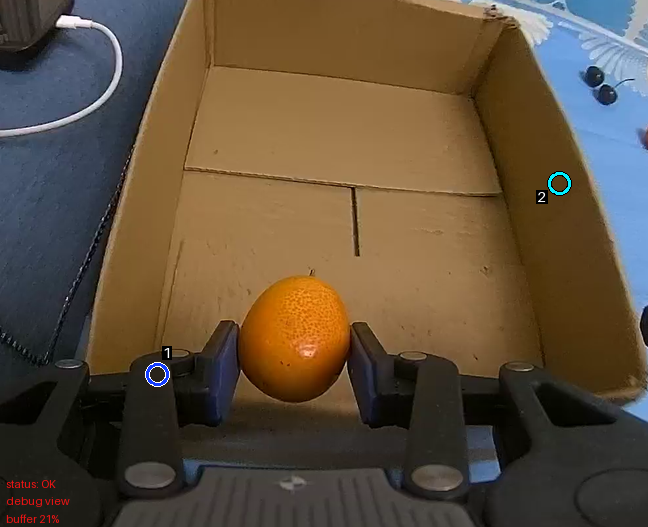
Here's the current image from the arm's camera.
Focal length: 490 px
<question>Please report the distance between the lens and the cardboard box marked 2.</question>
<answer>About 32.1 cm.</answer>
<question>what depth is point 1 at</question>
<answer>I'd say 9.3 cm.</answer>
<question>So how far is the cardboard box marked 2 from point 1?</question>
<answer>My estimate is 31.5 cm.</answer>
